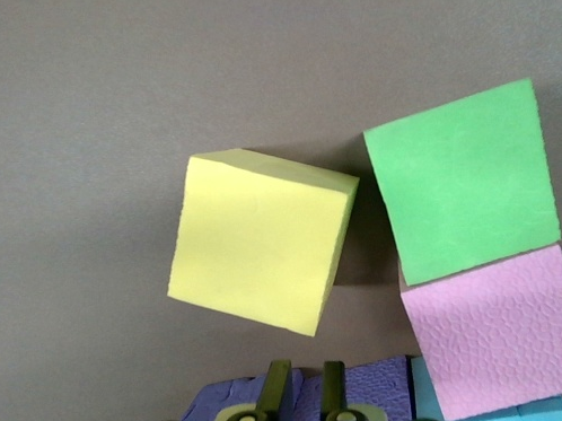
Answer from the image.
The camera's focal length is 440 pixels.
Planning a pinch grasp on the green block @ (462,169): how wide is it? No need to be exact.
Roughly 6cm
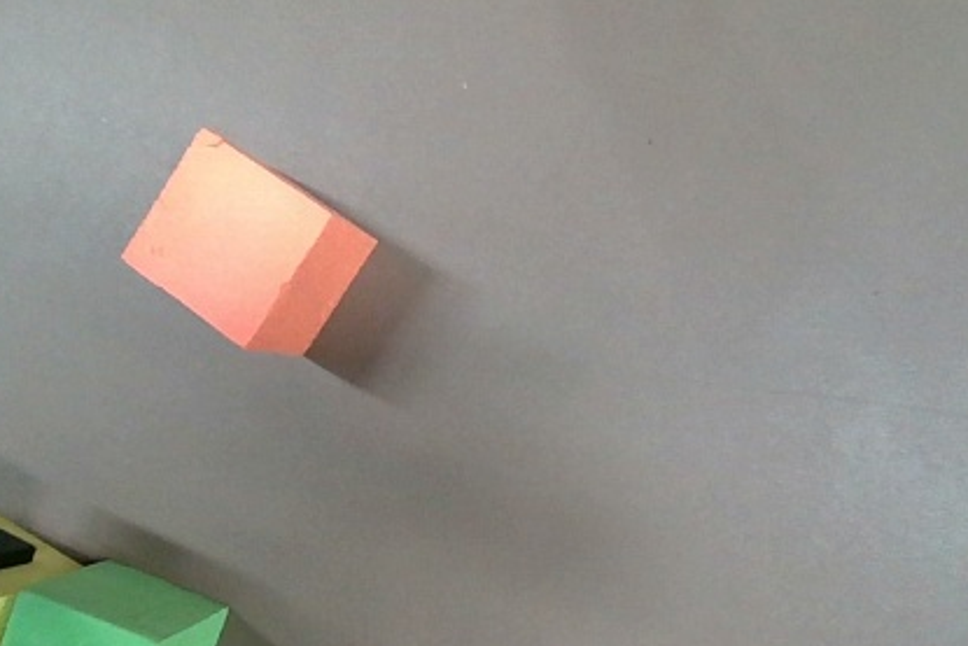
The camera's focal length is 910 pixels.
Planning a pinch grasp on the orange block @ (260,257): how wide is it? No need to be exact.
Roughly 8cm
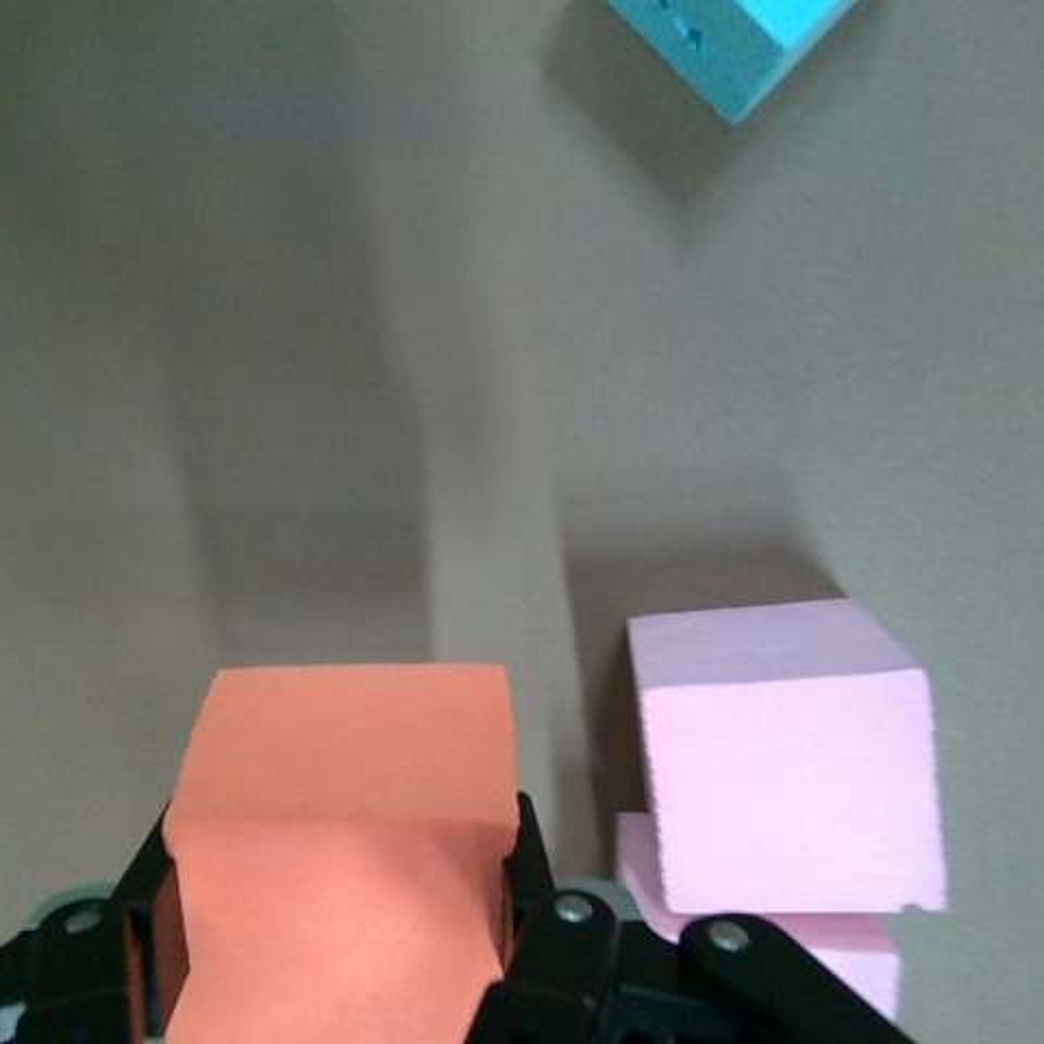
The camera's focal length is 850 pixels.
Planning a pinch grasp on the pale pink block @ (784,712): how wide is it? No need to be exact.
Roughly 6cm
